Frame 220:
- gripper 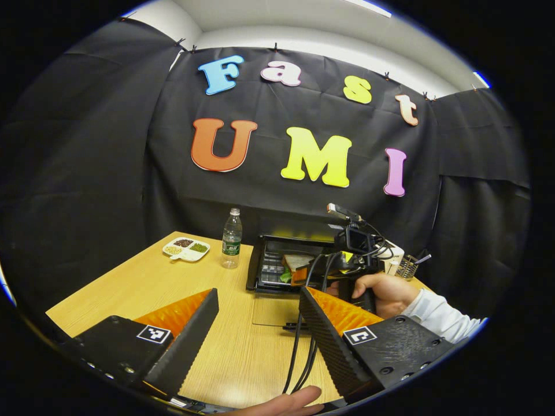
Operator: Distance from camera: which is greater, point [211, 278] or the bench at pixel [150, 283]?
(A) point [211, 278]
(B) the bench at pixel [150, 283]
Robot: A
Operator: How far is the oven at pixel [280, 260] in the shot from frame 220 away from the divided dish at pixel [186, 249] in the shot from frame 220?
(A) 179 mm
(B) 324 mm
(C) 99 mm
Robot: B
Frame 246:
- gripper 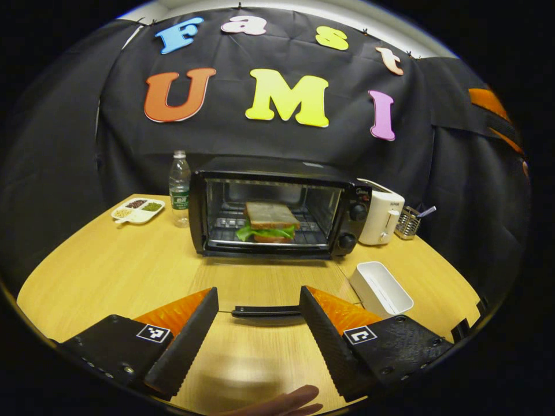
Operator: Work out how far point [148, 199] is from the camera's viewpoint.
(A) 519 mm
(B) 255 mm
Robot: A
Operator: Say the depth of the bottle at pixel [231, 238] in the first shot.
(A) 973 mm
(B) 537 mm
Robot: B
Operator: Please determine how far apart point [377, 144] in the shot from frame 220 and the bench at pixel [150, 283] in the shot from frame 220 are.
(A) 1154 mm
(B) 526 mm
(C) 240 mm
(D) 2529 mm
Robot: A
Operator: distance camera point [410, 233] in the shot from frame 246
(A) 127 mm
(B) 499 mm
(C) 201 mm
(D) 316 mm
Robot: B
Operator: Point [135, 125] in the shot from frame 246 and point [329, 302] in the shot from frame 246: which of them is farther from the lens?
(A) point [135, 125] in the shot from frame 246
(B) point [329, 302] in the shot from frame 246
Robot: A
